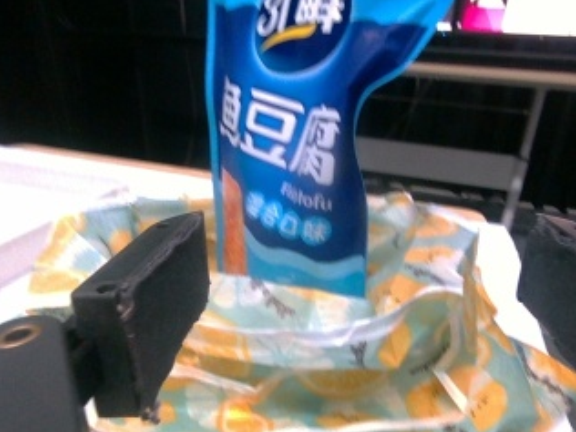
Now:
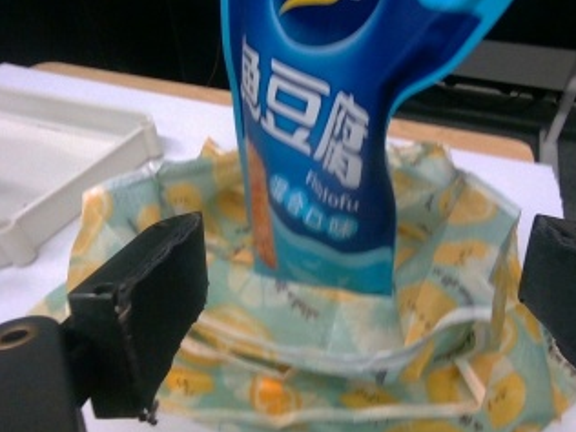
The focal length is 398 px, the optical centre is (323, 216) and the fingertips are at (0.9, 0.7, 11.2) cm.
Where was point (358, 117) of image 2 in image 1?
[330, 117]
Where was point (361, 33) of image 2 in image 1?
[333, 57]
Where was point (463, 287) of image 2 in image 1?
[434, 275]
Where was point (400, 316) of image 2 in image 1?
[375, 307]
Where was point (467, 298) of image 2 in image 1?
[439, 281]
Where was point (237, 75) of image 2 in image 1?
[217, 115]
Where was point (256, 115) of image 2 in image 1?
[234, 142]
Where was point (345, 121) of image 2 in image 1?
[318, 126]
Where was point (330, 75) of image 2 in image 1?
[305, 95]
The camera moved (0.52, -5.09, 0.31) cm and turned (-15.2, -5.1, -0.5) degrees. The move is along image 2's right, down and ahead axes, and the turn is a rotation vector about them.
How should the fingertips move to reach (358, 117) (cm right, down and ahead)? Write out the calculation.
In image 1: (330, 117)
Lens distortion: small
Without the rotation = (330, 117) rotated by (15.2, 5.1, 0.5) degrees = (370, -7)
Disparity in y = -7 - 117 = -124 px
Pixels from centre = -7 - 216 = -223 px
Depth = (focal length * move down - pixels from centre * move ahead) / disparity = (398 * (-5.09) - (-223) * 0.31) / (-124) = (-2025.82 - (-69.13)) / (-124) = -1956.69 / (-124) = 15.8 cm
Right of the camera = (x - centre x) * depth / focal length = (358 - 323) * 15.8 / 398 = 1.4 cm
Down from the camera = (y - centre y) * depth / focal length = (117 - 216) * 15.8 / 398 = -3.9 cm
From the fingertips = (right, down, depth) - fingertips = (1.4, -3.9, 15.8) - (0.9, 0.7, 11.2) = (0.5, -4.6, 4.6) cm
Would the fingertips close on that exact spot? no
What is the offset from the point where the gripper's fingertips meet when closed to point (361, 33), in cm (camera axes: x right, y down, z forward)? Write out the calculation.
In image 1: (333, 57)
Lens distortion: small
Without the rotation = (333, 57) rotated by (15.2, 5.1, 0.5) degrees = (376, -85)
Disparity in y = -85 - 33 = -118 px
Pixels from centre = -85 - 216 = -301 px
Depth = (focal length * move down - pixels from centre * move ahead) / disparity = (398 * (-5.09) - (-301) * 0.31) / (-118) = (-2025.82 - (-93.31)) / (-118) = -1932.51 / (-118) = 16.4 cm
Right of the camera = (x - centre x) * depth / focal length = (361 - 323) * 16.4 / 398 = 1.6 cm
Down from the camera = (y - centre y) * depth / focal length = (33 - 216) * 16.4 / 398 = -7.5 cm
From the fingertips = (right, down, depth) - fingertips = (1.6, -7.5, 16.4) - (0.9, 0.7, 11.2) = (0.7, -8.2, 5.2) cm
Would the fingertips close on that exact spot? no
